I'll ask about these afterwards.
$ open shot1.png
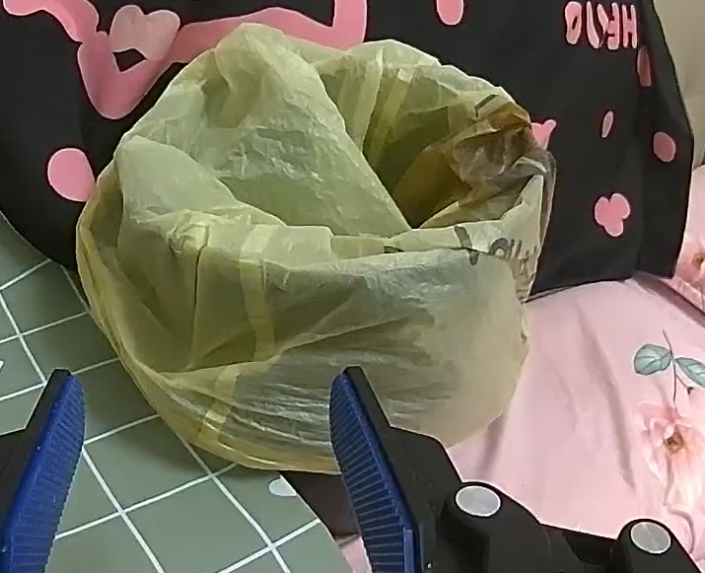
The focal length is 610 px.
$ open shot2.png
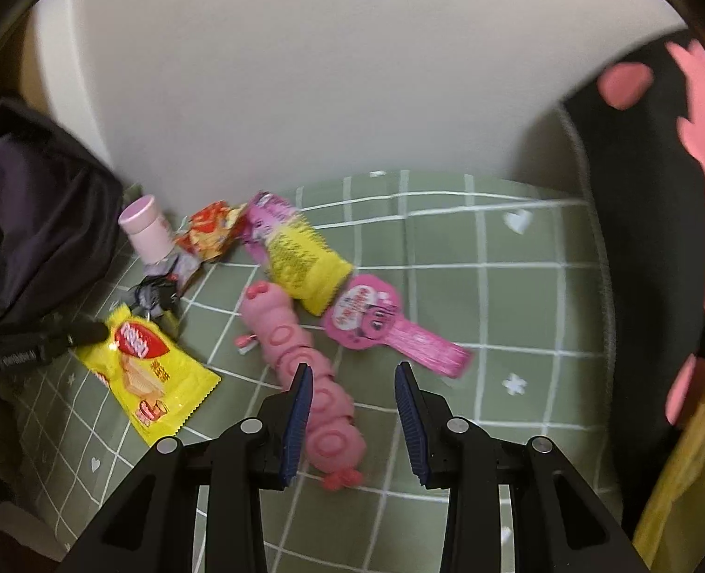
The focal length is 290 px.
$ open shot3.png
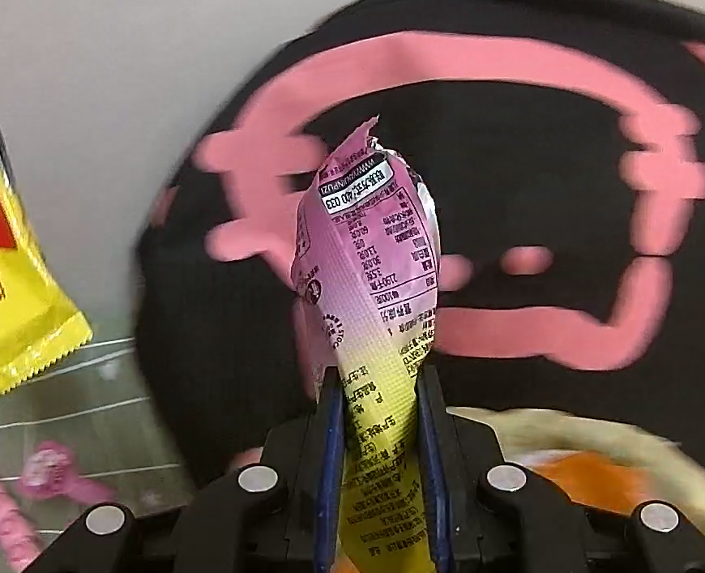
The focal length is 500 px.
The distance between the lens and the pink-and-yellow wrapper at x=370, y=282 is 4.5 inches.
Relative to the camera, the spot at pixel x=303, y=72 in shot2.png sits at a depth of 6.8 inches.
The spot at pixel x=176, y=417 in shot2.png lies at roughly 6.1 inches from the camera.
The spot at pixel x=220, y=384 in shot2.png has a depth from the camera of 7.0 inches.
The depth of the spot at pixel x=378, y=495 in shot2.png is 4.9 inches.
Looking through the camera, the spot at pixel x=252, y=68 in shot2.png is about 6.9 inches away.
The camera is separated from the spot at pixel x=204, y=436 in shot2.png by 5.9 inches.
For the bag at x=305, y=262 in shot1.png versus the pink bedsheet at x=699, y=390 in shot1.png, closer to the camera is the bag.
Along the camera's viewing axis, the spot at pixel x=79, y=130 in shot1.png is 14.4 inches out.
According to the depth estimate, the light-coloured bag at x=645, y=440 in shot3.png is 8.1 inches from the camera.
